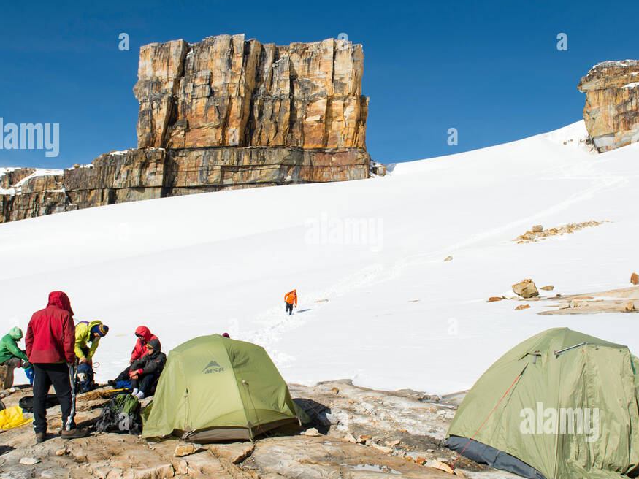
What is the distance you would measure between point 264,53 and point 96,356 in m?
74.4

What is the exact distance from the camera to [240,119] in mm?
75740

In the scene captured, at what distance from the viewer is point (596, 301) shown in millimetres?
13503

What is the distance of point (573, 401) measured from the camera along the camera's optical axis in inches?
221

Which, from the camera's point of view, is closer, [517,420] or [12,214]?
[517,420]

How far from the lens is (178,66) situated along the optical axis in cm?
8063

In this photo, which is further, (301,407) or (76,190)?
(76,190)

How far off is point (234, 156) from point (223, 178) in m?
3.51

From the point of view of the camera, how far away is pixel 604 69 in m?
72.1

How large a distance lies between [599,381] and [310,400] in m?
4.42

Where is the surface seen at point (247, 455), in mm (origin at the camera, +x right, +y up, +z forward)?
(-865, -2596, 5943)

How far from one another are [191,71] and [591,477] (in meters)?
82.7

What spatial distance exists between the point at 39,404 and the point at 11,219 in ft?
275

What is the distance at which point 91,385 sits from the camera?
9104 mm

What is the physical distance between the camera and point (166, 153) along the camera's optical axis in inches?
2911

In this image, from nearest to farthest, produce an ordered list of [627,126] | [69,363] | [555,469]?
[555,469] < [69,363] < [627,126]

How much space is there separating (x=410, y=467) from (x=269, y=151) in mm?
69187

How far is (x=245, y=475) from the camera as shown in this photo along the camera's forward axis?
529 cm

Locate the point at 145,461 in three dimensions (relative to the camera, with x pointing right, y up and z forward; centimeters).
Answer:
(-193, -247, 556)

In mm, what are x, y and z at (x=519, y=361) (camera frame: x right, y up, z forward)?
(2540, -1544, 6198)

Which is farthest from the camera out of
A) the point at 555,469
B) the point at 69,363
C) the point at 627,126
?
the point at 627,126

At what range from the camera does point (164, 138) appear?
77.1 meters

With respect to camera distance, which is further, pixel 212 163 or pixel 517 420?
pixel 212 163
